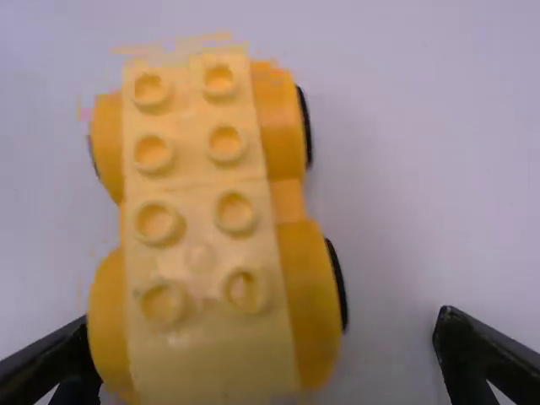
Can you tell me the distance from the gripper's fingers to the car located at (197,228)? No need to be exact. The car located at (197,228) is 2 inches away.
